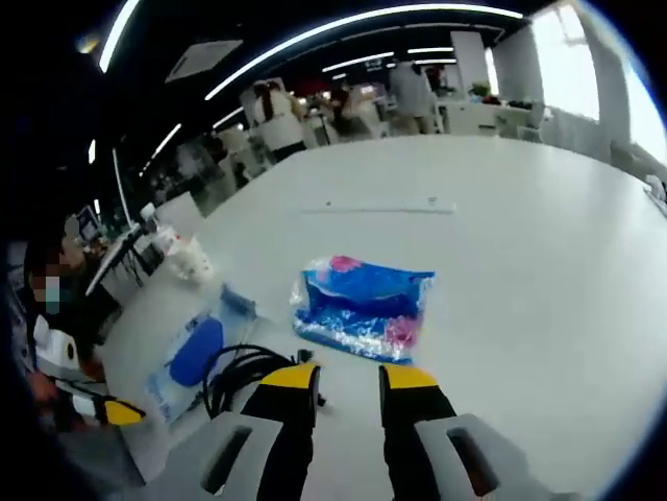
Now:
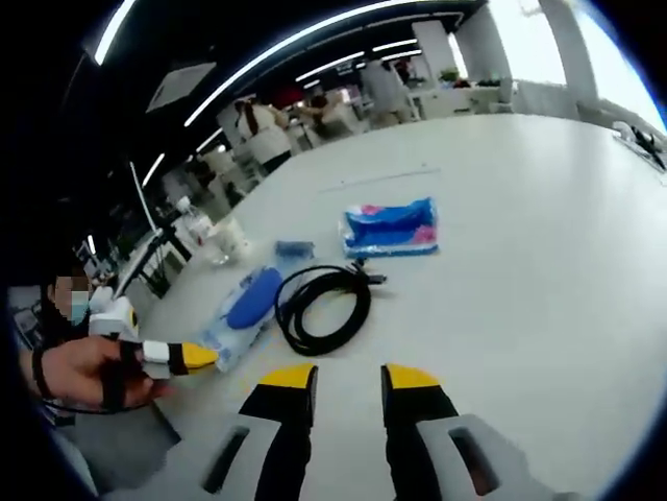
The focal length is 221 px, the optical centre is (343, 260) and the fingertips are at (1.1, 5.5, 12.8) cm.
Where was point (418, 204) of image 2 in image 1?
[404, 285]
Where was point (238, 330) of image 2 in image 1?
[179, 385]
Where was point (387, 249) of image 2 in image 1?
[349, 342]
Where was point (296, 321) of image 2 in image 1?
[224, 405]
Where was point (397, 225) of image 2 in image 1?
[368, 308]
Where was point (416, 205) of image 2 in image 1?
[401, 285]
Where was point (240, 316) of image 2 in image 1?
[180, 372]
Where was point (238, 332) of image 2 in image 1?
[179, 388]
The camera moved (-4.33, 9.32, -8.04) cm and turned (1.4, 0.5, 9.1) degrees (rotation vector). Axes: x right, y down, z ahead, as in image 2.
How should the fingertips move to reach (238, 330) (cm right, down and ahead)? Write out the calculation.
Match in image 1: (179, 385)
Lens distortion: too large to triangulate
Depth by eye: about 26.4 cm
Right of the camera: about -14.1 cm
Down from the camera: about 9.4 cm
From the fingertips = (right, down, depth) - fingertips = (-14.1, 9.4, 26.4) - (1.1, 5.5, 12.8) = (-15.2, 3.9, 13.6) cm
Between the fingers? no
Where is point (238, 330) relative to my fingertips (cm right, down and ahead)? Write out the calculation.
Match in image 1: (179, 385)
Lens distortion: too large to triangulate
Depth by eye: about 26.4 cm
Right of the camera: about -14.2 cm
Down from the camera: about 9.4 cm
From the fingertips = (right, down, depth) - fingertips = (-14.2, 9.4, 26.4) - (1.1, 5.5, 12.8) = (-15.3, 3.9, 13.6) cm
Between the fingers? no
